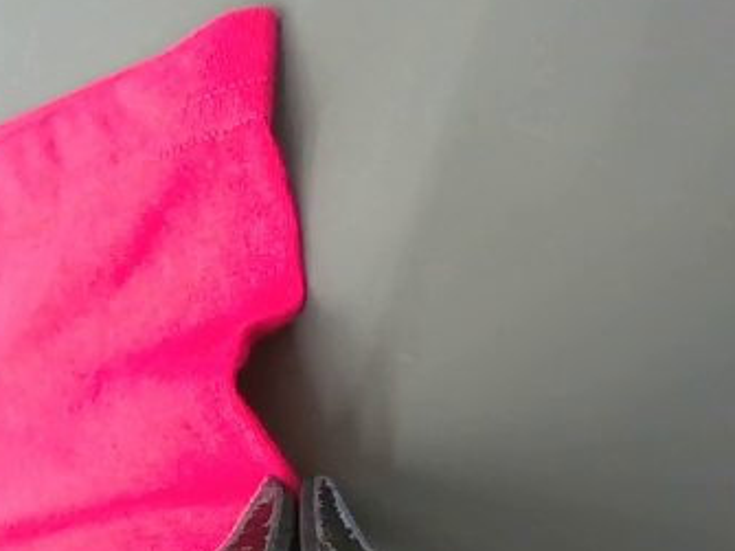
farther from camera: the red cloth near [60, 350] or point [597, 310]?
the red cloth near [60, 350]

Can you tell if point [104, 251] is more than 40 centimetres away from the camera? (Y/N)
N

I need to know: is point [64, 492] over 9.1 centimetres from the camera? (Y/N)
Y

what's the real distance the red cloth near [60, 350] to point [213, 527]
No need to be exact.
approximately 5 centimetres

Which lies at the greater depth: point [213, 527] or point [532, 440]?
point [213, 527]

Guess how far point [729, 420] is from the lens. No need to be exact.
approximately 11 centimetres

